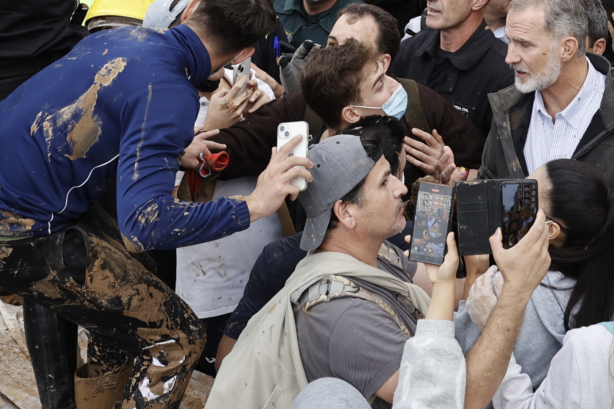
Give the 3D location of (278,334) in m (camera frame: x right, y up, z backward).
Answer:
(-0.08, -0.36, -2.25)

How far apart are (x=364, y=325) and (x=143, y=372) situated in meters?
0.92

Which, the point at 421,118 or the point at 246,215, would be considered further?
the point at 421,118

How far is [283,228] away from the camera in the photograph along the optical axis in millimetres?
3714

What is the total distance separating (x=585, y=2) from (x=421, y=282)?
152cm

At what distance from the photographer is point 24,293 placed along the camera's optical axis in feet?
8.95

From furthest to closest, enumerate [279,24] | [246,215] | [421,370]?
[279,24] → [246,215] → [421,370]

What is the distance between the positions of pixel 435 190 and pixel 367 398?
643 mm

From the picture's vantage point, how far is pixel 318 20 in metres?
5.22

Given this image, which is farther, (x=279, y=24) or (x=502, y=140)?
(x=279, y=24)

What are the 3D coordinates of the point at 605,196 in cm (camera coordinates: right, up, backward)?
(88, 2, -239)

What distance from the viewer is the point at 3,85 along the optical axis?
9.99 ft

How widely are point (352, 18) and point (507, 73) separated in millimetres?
818

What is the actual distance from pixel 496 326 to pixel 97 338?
4.83ft

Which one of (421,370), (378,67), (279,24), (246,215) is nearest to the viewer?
(421,370)

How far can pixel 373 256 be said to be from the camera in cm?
253

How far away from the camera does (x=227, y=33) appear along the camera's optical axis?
2.70 meters

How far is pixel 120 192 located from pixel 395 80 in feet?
5.27

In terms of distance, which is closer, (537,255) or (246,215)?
(537,255)

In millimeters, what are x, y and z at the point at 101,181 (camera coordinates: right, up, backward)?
(-663, 73, -2688)

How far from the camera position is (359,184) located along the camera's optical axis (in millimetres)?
2467

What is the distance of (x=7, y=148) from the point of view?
260 cm

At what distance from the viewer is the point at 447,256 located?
223cm
